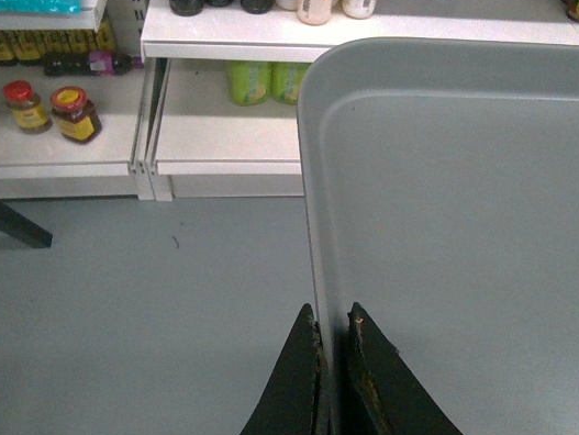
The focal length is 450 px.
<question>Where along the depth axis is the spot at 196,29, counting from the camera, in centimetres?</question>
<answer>Somewhere near 82.6 cm.</answer>
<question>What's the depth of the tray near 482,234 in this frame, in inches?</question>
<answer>I'd say 4.8 in.</answer>
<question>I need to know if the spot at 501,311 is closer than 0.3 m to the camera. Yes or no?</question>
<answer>Yes.</answer>
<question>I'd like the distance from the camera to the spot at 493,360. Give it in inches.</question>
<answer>Somewhere near 4.0 in.</answer>
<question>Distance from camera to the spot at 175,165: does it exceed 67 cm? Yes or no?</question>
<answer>Yes.</answer>
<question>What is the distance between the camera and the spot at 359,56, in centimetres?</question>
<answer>14.3 cm from the camera.</answer>
